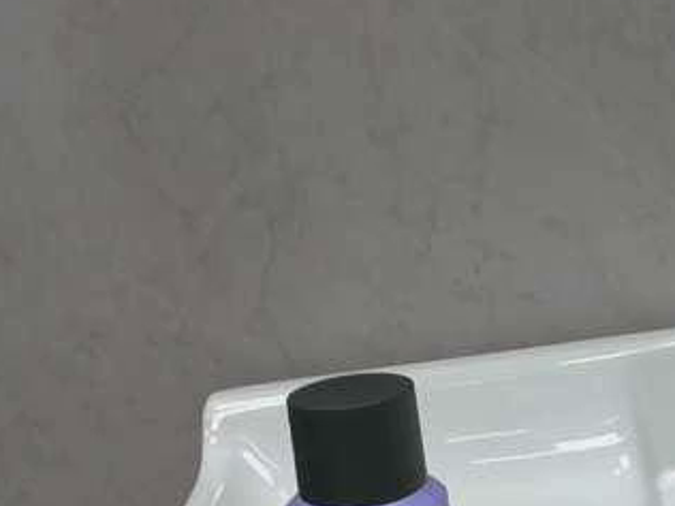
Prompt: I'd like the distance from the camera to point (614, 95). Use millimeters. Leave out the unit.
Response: 430

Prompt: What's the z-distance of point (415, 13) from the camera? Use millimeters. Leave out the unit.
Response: 435

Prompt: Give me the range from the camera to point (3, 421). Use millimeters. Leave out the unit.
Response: 484

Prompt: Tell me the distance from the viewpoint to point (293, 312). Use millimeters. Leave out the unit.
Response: 459

